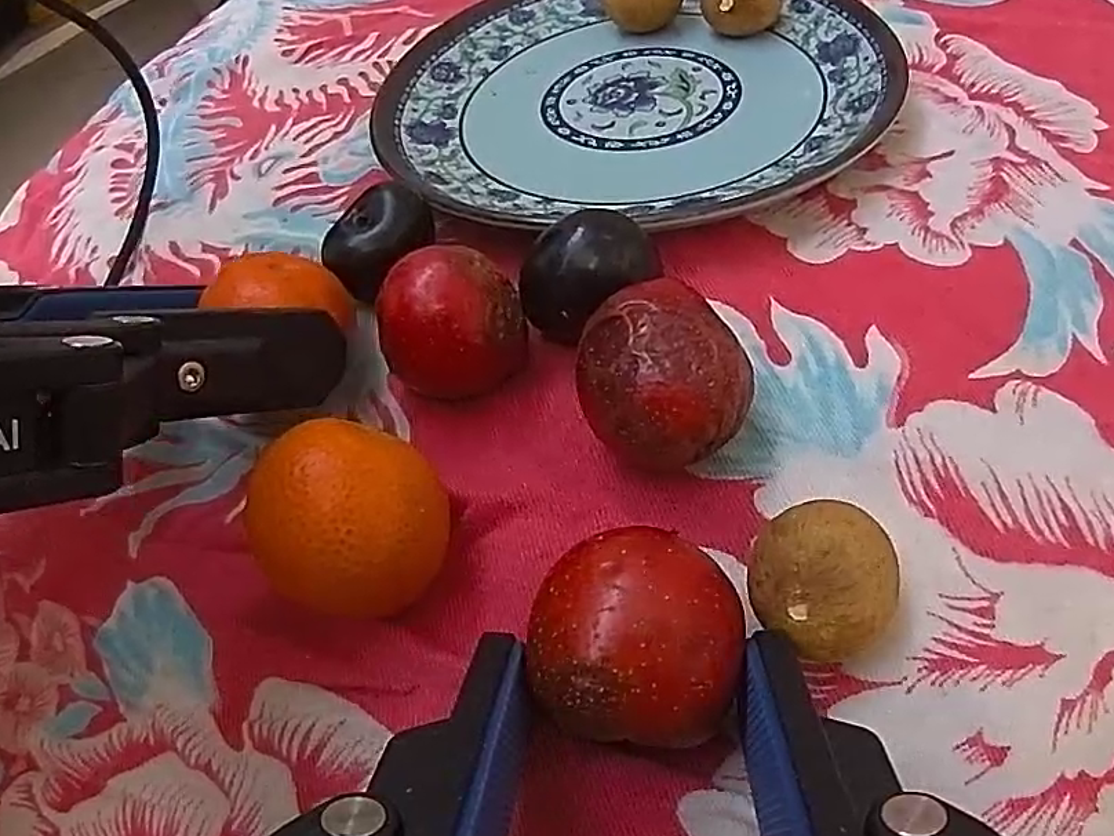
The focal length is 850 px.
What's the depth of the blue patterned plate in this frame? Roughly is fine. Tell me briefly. Estimated at 23cm.
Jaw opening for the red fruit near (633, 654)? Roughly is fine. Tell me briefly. The red fruit near (633, 654): about 3cm.
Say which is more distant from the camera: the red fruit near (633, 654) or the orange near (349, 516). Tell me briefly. The orange, it's more distant.
